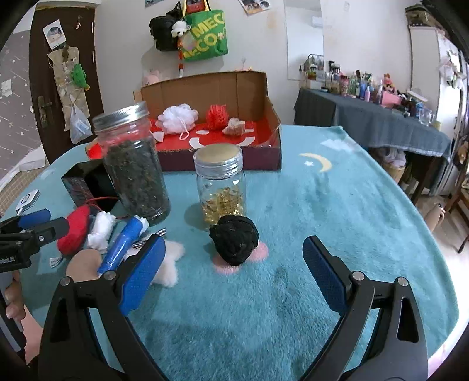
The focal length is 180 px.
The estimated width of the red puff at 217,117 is 0.053 m.
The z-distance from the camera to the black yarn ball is 0.134 m.
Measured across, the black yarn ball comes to 0.038 m.
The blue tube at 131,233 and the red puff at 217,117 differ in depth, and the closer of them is the blue tube.
